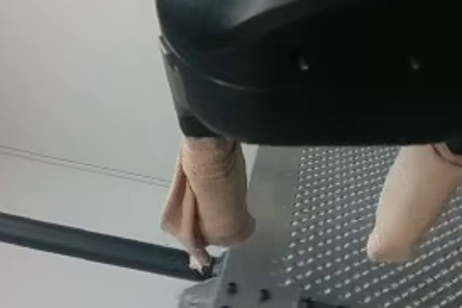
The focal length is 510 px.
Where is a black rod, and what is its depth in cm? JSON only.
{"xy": [39, 236], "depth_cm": 52.6}
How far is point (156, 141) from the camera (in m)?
1.682
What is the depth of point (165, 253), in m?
0.540
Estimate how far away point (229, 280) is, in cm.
48.4
